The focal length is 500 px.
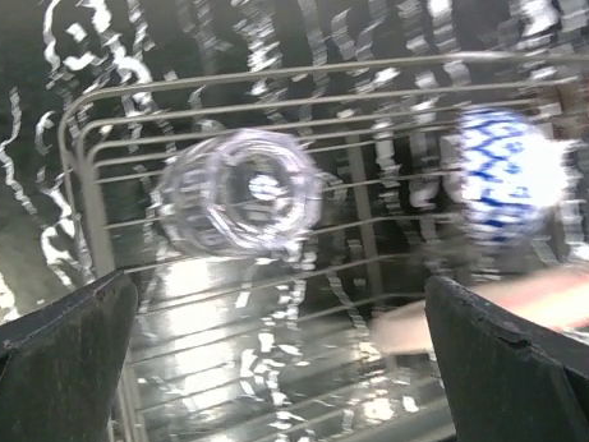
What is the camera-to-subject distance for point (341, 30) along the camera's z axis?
1.365 feet

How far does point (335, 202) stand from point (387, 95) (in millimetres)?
108

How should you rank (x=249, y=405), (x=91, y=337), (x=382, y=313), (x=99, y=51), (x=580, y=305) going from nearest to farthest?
(x=91, y=337) → (x=580, y=305) → (x=99, y=51) → (x=249, y=405) → (x=382, y=313)

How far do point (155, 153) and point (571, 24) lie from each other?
0.46m

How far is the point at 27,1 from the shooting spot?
324 mm

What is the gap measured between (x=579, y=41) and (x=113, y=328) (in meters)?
0.58

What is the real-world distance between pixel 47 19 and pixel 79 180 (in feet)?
0.36

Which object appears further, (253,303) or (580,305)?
(253,303)

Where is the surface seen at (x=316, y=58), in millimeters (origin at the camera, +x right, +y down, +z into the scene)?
(18, -133, 405)

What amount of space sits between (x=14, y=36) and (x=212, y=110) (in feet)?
0.45

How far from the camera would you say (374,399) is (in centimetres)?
41.0

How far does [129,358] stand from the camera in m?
0.34

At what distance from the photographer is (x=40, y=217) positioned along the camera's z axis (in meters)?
0.32

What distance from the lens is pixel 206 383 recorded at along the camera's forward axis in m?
0.36

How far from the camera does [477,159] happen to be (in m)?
0.33

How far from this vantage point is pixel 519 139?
1.100ft

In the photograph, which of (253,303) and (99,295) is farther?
(253,303)

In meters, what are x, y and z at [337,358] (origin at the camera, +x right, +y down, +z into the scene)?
(0.035, 0.110, 0.398)

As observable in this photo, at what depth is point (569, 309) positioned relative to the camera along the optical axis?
0.23 meters

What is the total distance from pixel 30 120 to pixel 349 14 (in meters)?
0.26

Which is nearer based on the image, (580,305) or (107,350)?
(107,350)

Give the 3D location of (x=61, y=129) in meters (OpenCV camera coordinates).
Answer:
(-0.155, -0.061, 0.328)

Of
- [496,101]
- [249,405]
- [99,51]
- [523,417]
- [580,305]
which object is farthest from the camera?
[496,101]
